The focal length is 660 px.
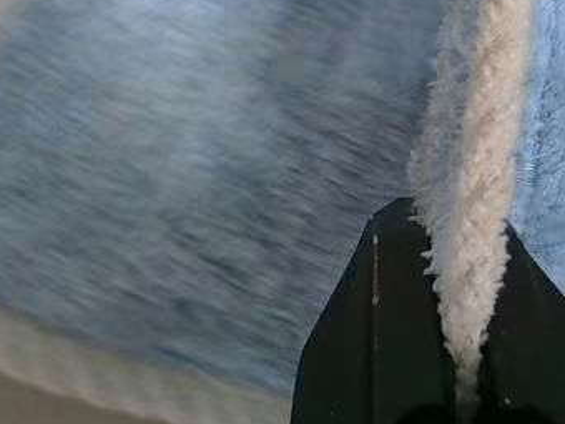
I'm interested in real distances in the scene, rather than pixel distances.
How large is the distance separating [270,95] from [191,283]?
0.04 m

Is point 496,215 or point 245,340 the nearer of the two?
point 496,215

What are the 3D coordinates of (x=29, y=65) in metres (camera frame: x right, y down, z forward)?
(-0.043, -0.025, 0.115)

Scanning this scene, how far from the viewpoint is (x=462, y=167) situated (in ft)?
0.23

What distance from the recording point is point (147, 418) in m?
0.10

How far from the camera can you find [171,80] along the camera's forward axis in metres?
0.12

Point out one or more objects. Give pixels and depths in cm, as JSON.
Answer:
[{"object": "cream edging", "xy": [466, 311], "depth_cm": 6.5}]

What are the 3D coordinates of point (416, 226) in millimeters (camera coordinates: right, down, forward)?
(15, 2, 74)

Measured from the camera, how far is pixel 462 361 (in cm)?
6.3

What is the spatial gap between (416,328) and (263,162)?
0.06 metres

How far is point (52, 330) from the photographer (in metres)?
0.11

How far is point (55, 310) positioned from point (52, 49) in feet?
0.15

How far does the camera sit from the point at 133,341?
10.8 cm

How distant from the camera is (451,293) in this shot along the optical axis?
0.07m

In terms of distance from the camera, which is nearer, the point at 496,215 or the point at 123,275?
the point at 496,215

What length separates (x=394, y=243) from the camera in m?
0.07
